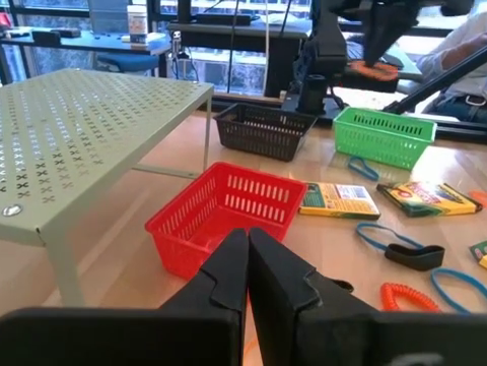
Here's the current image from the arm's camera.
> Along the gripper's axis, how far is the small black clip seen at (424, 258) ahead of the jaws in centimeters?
18.5 centimetres.
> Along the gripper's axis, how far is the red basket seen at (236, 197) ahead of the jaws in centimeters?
27.6 centimetres.
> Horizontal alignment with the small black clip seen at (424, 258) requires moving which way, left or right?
Right.
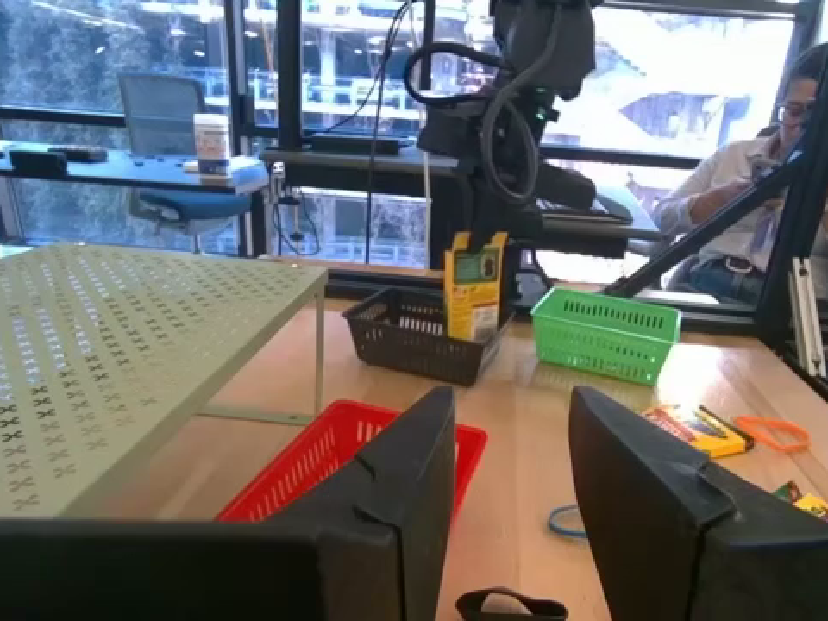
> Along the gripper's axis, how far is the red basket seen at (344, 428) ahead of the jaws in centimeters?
24.6 centimetres.
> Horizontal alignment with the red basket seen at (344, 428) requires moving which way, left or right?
Left.
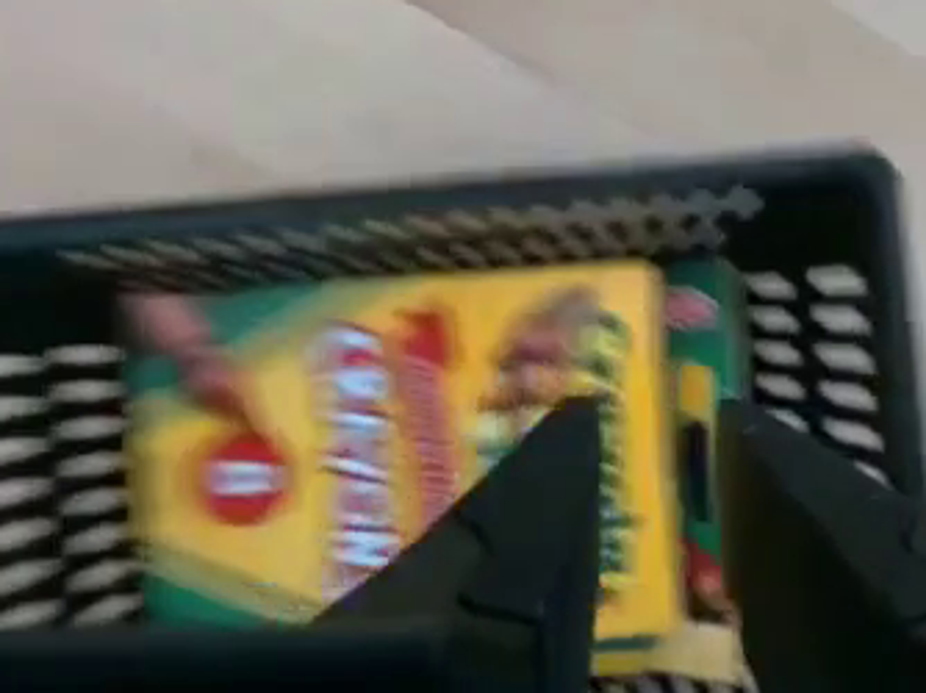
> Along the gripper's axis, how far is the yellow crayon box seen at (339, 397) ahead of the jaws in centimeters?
5.2 centimetres.
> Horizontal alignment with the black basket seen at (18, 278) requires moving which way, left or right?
Left.
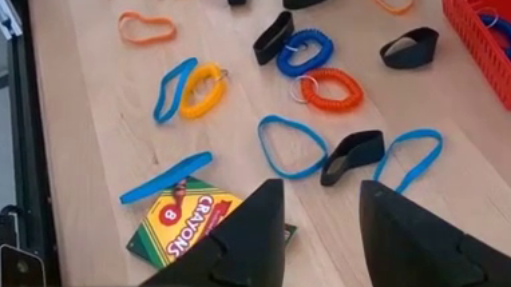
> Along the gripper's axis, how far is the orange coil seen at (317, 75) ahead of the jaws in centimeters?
29.0 centimetres.
